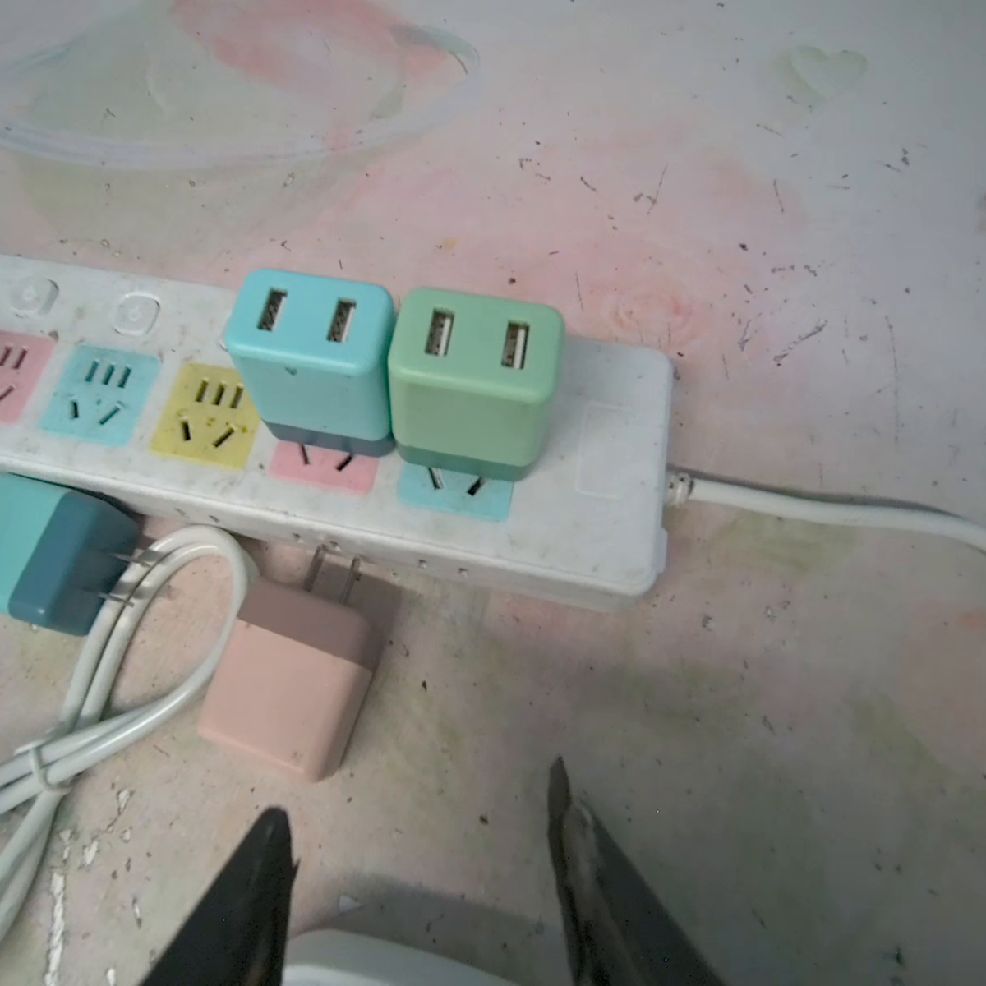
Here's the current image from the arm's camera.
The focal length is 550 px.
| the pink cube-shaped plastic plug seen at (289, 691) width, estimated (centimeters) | 4.3 |
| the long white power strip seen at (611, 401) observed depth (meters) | 0.175 |
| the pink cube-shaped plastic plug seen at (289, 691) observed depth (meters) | 0.158 |
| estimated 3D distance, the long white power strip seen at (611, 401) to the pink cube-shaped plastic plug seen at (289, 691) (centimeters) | 12.8 |
